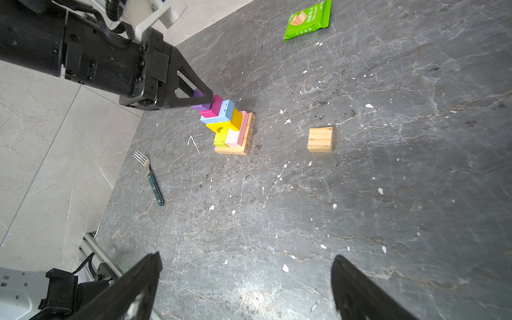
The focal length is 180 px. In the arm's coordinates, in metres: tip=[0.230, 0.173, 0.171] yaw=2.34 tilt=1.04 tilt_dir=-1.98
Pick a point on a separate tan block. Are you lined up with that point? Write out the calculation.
Separate tan block: at (320, 135)
Going straight down, the gripper lands at: (316, 256)
Error right in the picture ≈ 0.035 m
Error up in the picture ≈ 0.138 m
Picture right, in the arm's axes = (cos(yaw), sin(yaw)) = (cos(2.34), sin(2.34)) = (-0.696, 0.718)
Picture up, in the arm's axes = (-sin(yaw), cos(yaw)) = (-0.718, -0.696)
Move = error right * picture right + error up * picture up = 0.035 * (-0.696, 0.718) + 0.138 * (-0.718, -0.696) = (-0.123, -0.071) m
New position = tip + move = (0.230, 0.173) + (-0.123, -0.071) = (0.107, 0.102) m
Distance to move = sqrt((-0.123)^2 + (-0.071)^2) = 0.142 m
Lined up (within 0.02 m)? 0.142 >= 0.02, so no
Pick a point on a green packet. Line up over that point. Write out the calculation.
Green packet: at (310, 19)
Going straight down, the gripper lands at: (316, 256)
Error right in the picture ≈ 0.060 m (measured parallel to the ground, though from here the point appears left of the landing spot)
Error up in the picture ≈ 0.357 m
Picture right, in the arm's axes = (cos(yaw), sin(yaw)) = (cos(2.34), sin(2.34)) = (-0.696, 0.718)
Picture up, in the arm's axes = (-sin(yaw), cos(yaw)) = (-0.718, -0.696)
Move = error right * picture right + error up * picture up = 0.060 * (-0.696, 0.718) + 0.357 * (-0.718, -0.696) = (-0.298, -0.205) m
New position = tip + move = (0.230, 0.173) + (-0.298, -0.205) = (-0.068, -0.032) m
Distance to move = sqrt((-0.298)^2 + (-0.205)^2) = 0.362 m
Lined up before moving (within 0.02 m)? 0.362 >= 0.02, so no
